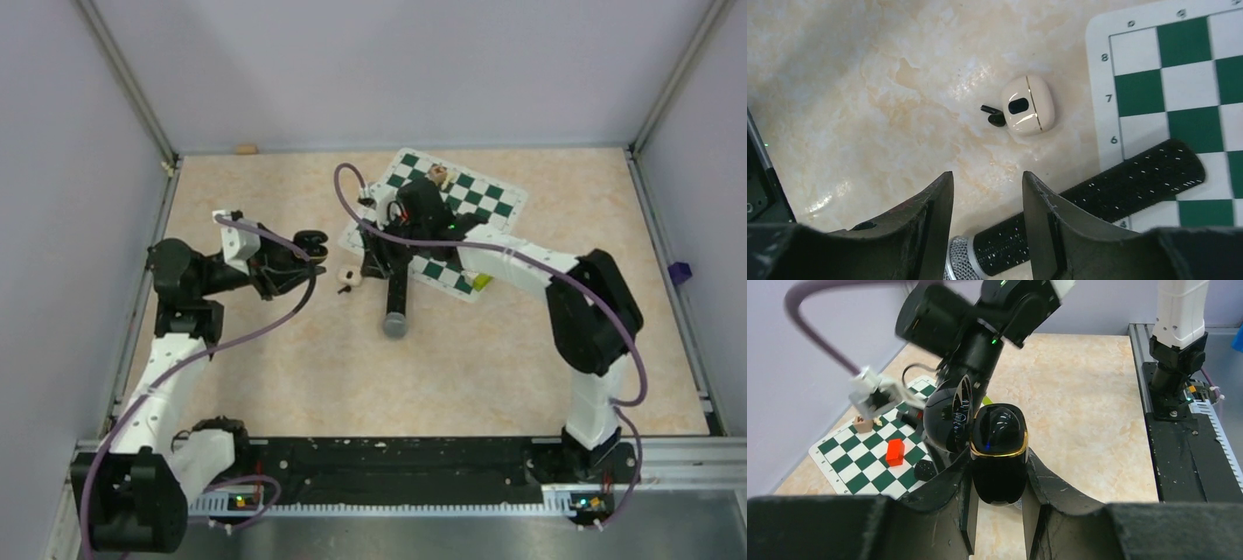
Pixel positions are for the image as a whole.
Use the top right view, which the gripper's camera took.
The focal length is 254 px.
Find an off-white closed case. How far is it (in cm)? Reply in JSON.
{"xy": [1026, 105], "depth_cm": 22.4}
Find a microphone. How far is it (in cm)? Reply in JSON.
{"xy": [1097, 198], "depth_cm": 19.5}
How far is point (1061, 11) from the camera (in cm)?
23.9
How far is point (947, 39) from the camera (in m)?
0.274
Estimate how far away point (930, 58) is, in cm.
28.0
